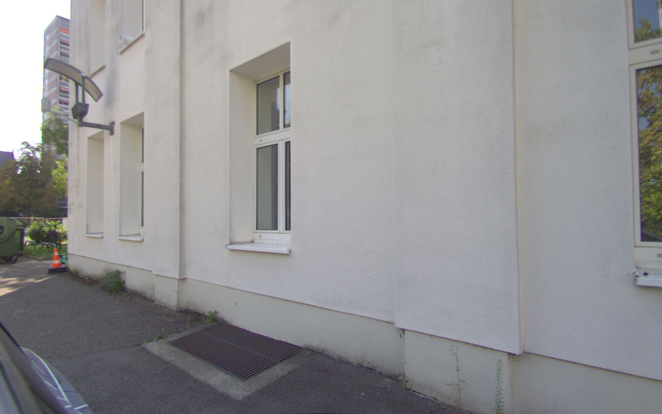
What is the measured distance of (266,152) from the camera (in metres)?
4.58

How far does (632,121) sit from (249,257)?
13.1ft

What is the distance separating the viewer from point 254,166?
15.6 ft

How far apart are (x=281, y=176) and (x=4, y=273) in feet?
35.0

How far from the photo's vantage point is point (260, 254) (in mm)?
4639

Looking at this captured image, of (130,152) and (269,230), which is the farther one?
(130,152)

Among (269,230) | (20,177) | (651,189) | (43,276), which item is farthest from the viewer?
(20,177)

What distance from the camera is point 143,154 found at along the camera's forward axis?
6069 millimetres

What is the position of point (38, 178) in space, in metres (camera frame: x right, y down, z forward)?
(-41.14, -3.80, 49.15)

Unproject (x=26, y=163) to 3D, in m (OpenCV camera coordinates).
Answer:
(-41.11, -5.66, 47.30)

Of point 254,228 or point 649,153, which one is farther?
point 254,228

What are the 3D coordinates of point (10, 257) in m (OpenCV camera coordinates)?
(-9.93, 1.57, 10.83)

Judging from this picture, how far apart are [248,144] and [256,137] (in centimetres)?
14

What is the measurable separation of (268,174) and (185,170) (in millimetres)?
1260

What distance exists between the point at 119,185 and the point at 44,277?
13.4 ft

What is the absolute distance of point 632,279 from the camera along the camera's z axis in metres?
1.92

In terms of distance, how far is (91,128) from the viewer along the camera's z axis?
313 inches

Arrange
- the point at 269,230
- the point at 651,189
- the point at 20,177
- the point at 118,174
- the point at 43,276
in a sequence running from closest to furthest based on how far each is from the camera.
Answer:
the point at 651,189 < the point at 269,230 < the point at 118,174 < the point at 43,276 < the point at 20,177

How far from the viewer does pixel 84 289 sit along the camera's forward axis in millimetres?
7551

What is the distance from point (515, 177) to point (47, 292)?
29.3 ft

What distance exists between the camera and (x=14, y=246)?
35.8 feet

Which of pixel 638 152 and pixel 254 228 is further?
pixel 254 228

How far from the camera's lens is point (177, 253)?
5.03 meters
